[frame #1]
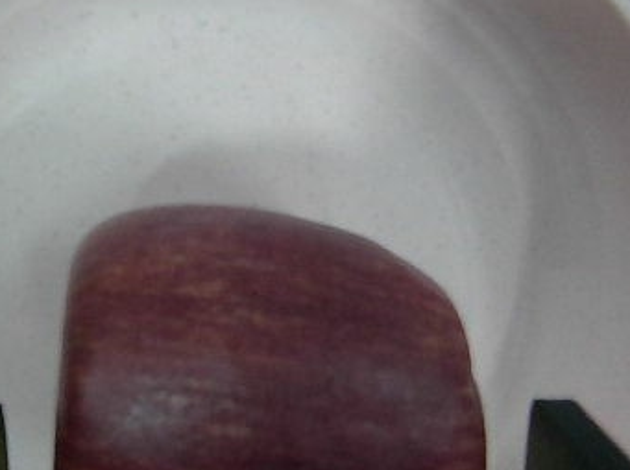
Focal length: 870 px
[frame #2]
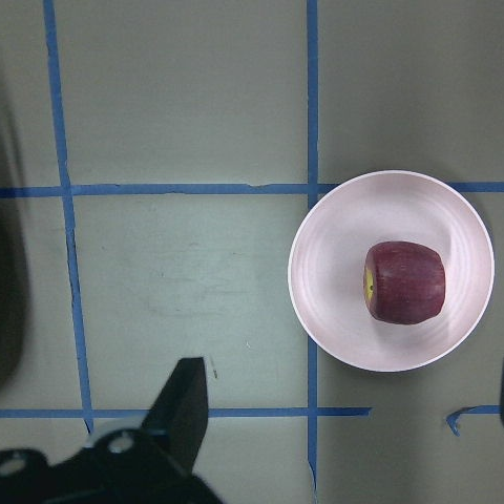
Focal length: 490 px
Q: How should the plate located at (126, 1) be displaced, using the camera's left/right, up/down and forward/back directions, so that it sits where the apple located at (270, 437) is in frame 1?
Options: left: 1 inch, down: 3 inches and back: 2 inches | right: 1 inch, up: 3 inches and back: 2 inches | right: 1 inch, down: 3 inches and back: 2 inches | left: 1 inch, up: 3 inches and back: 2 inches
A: right: 1 inch, down: 3 inches and back: 2 inches
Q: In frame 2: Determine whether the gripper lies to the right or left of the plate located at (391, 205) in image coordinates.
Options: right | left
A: left
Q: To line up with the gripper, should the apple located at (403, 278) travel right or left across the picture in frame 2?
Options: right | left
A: left
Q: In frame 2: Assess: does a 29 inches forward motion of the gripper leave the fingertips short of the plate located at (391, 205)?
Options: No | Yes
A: No
